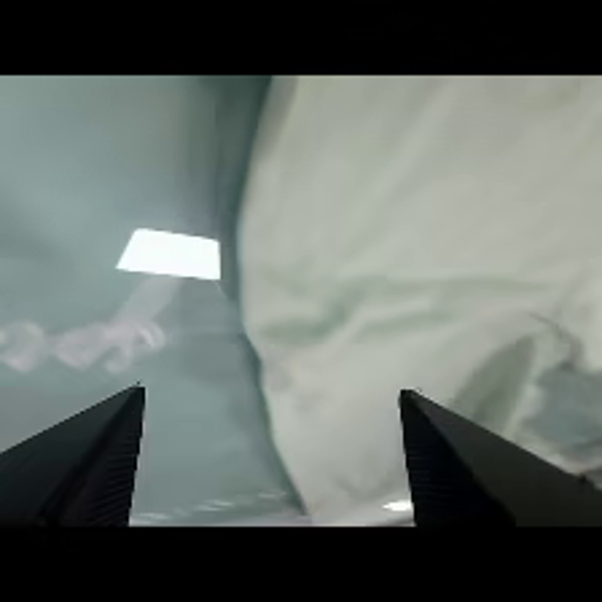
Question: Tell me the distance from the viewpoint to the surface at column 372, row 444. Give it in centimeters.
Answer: Close to 35.1 cm.

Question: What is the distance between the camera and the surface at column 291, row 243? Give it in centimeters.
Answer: 21.7 cm or so.

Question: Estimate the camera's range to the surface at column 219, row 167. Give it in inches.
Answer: Maybe 7.3 in.

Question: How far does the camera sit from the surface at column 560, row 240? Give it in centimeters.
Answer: 28.6 cm, roughly.

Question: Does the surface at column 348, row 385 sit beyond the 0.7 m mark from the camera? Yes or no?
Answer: No

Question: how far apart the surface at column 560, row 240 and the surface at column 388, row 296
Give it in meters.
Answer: roughly 0.088 m

